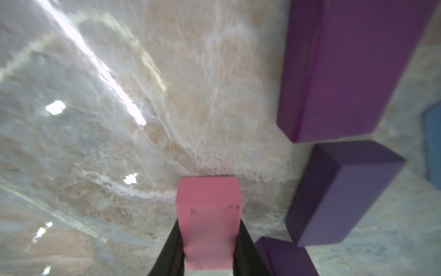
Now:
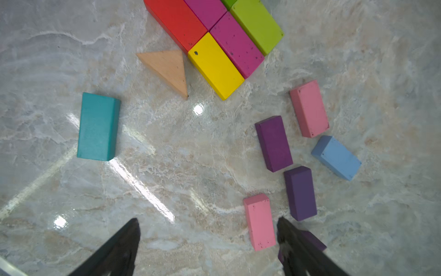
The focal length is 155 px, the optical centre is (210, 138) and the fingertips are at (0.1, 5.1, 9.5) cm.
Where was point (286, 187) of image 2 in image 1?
[301, 178]
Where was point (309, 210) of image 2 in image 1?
[336, 230]
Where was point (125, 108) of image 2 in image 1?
out of view
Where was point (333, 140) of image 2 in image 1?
out of view
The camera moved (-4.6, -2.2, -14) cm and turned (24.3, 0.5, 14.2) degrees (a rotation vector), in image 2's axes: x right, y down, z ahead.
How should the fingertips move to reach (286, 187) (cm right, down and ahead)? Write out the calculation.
In image 1: (301, 178)
Lens distortion: small
Corrected for the turn = (301, 178) rotated by (-24.3, -0.5, -14.2) degrees = (334, 230)
Parallax in x = 334 − 286 = 48 px
Pixels from centre = 334 − 210 = 124 px
Depth = (focal length × move right − pixels from centre × move ahead) / parallax = (155 × (-4.6) − 124 × (-14)) / 48 = (-713 − (-1736)) / 48 = 1023 / 48 = 21.3 cm
Right of the camera ≈ 10.4 cm
Down from the camera ≈ 6.4 cm
From the fingertips = (right, down, depth) − fingertips = (10.4, 6.4, 21.3) − (0.1, 5.1, 9.5) = (10.3, 1.3, 11.8) cm
Would the fingertips close on that exact spot? no
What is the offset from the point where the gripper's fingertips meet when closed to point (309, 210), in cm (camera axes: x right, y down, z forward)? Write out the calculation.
In image 1: (336, 230)
Lens distortion: small
Corrected for the turn = (336, 230) rotated by (-24.3, -0.5, -14.2) degrees = (420, 297)
Parallax in x = 420 − 309 = 111 px
Pixels from centre = 420 − 210 = 210 px
Depth = (focal length × move right − pixels from centre × move ahead) / parallax = (155 × (-4.6) − 210 × (-14)) / 111 = (-713 − (-2940)) / 111 = 2227 / 111 = 20.1 cm
Right of the camera ≈ 12.9 cm
Down from the camera ≈ 8.8 cm
From the fingertips = (right, down, depth) − fingertips = (12.9, 8.8, 20.1) − (0.1, 5.1, 9.5) = (12.8, 3.7, 10.6) cm
Would the fingertips close on that exact spot? no
